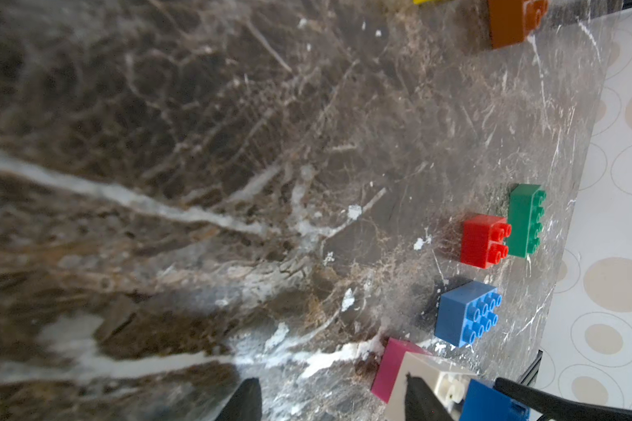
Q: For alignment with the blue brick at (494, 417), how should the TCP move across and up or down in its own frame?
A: Right by 79 millimetres; down by 46 millimetres.
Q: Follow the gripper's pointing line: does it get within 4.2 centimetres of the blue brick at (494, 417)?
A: No.
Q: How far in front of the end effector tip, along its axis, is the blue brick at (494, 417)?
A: Approx. 21 millimetres.
